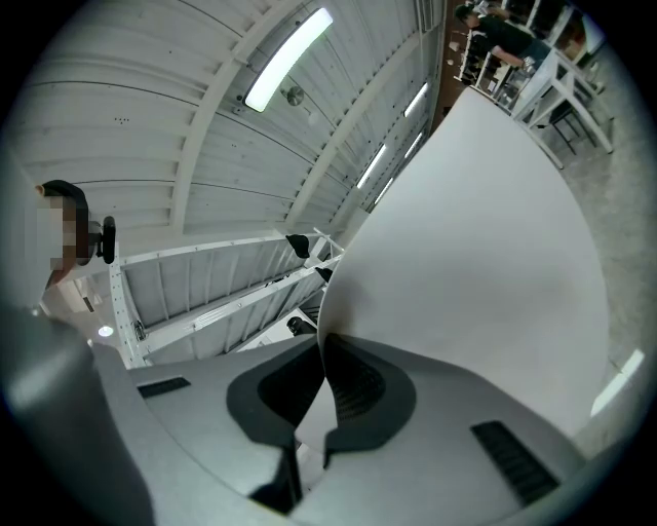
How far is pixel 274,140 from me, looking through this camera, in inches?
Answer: 60.7 inches.
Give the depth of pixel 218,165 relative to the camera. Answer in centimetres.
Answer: 139.5 centimetres.
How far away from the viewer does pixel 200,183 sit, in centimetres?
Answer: 139.9 centimetres.
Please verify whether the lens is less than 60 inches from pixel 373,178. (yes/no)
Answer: No.
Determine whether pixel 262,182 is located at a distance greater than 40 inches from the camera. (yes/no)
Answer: Yes.
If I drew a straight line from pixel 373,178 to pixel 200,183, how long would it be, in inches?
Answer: 114.2 inches.
